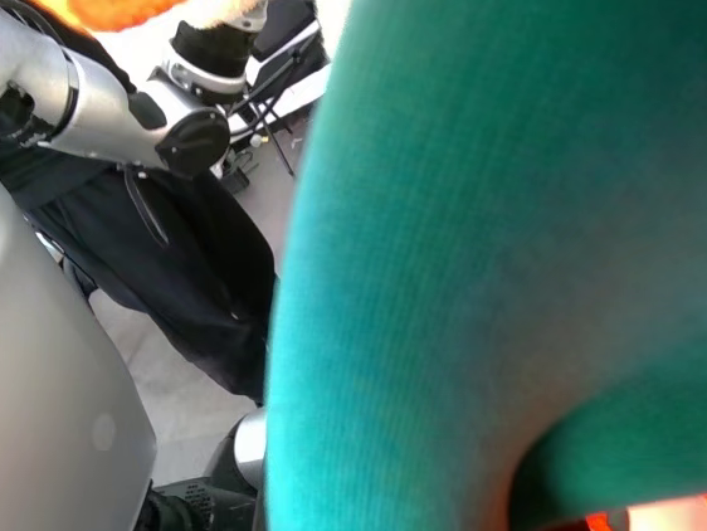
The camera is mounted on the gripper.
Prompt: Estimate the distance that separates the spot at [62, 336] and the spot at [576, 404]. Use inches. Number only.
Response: 8.3

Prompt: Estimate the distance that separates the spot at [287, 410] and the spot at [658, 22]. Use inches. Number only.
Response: 1.9

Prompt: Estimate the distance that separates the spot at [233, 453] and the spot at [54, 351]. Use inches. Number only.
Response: 10.1

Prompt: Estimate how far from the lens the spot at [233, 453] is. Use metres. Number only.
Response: 0.424

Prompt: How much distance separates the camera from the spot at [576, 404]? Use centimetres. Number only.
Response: 6.0

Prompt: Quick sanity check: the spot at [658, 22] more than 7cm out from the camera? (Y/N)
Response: N

